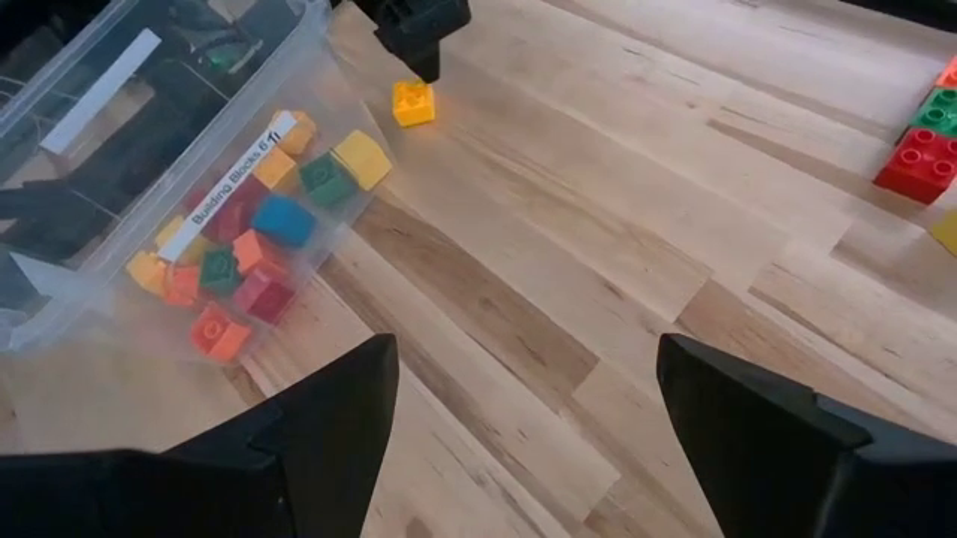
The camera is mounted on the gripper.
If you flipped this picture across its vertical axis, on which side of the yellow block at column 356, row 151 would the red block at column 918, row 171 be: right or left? Left
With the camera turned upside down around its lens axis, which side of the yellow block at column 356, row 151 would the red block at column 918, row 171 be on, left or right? Left
